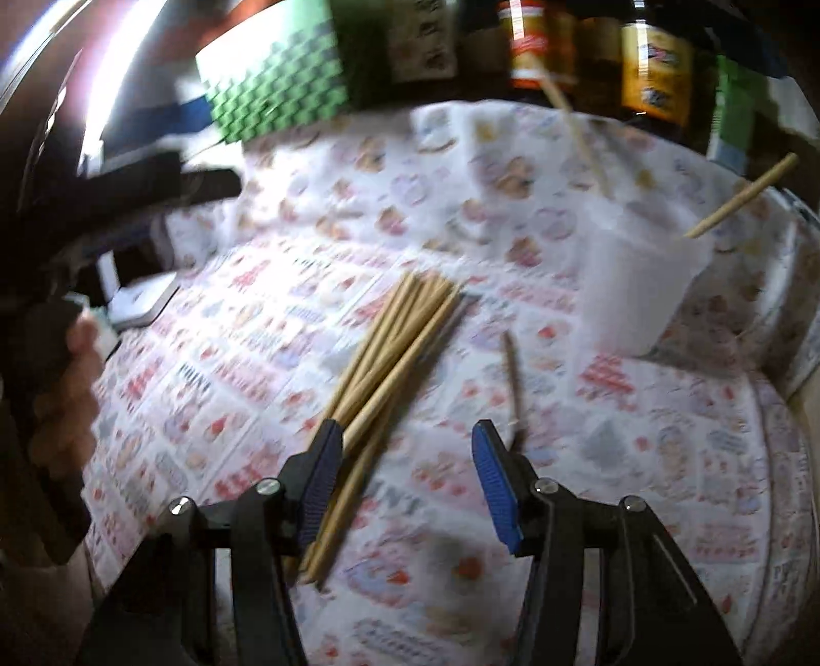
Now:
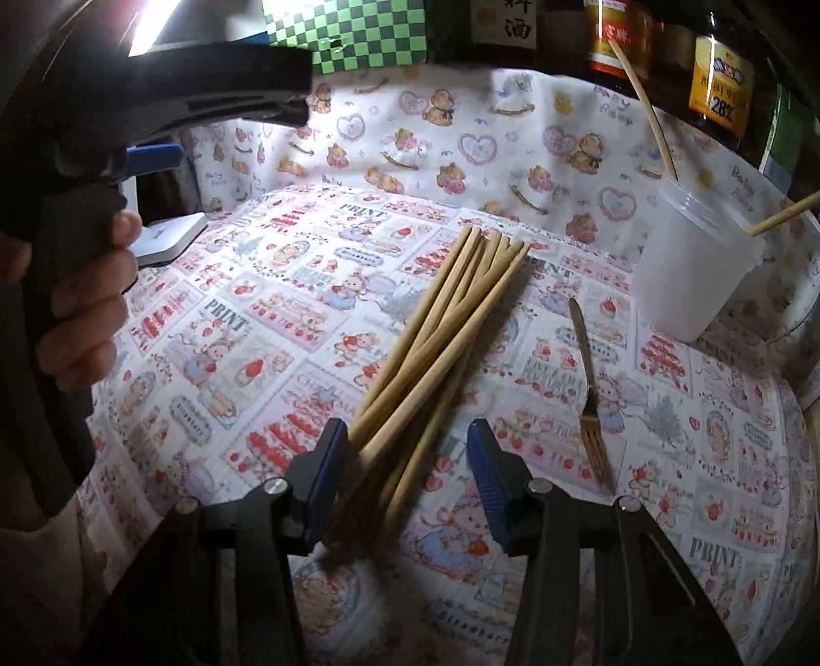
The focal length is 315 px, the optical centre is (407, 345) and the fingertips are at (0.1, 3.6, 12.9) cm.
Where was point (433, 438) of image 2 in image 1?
[358, 482]
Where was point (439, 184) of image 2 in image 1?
[382, 228]
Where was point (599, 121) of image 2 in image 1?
[524, 142]
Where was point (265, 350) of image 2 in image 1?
[227, 409]
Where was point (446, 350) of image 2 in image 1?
[373, 397]
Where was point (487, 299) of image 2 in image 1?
[414, 345]
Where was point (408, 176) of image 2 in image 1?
[353, 223]
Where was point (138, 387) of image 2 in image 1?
[129, 444]
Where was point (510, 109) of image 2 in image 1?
[435, 145]
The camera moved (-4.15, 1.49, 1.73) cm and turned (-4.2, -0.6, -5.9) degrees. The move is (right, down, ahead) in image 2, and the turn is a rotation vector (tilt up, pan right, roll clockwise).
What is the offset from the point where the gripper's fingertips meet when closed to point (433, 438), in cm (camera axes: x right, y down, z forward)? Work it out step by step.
Same point in image 1: (358, 482)
Lens distortion: small
Corrected for the turn = (358, 482) rotated by (4.2, 0.6, 5.9) degrees = (350, 450)
Parallax in x = 350 - 433 = -83 px
Pixels from centre = 350 - 407 = -57 px
Depth = (focal length * move right - pixels from centre * move ahead) / parallax = (315 * (-4.15) - (-57) * 1.73) / (-83) = (-1307.25 - (-98.61)) / (-83) = -1208.64 / (-83) = 14.6 cm
Right of the camera = (x - centre x) * depth / focal length = (433 - 407) * 14.6 / 315 = 1.2 cm
Down from the camera = (y - centre y) * depth / focal length = (438 - 345) * 14.6 / 315 = 4.3 cm
Offset = (right, down, depth) - fingertips = (1.2, 4.3, 14.6) - (0.1, 3.6, 12.9) = (1.1, 0.7, 1.7) cm
If I closed now, would that point be between the fingertips? maybe
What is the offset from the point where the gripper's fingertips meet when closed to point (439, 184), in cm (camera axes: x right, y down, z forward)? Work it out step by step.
Same point in image 1: (382, 228)
Lens distortion: too large to triangulate
Depth by eye: about 28.1 cm
Right of the camera: about 3.2 cm
Down from the camera: about -15.9 cm
Offset = (right, down, depth) - fingertips = (3.2, -15.9, 28.1) - (0.1, 3.6, 12.9) = (3.1, -19.5, 15.2) cm
If I closed now, would that point be between the fingertips? no
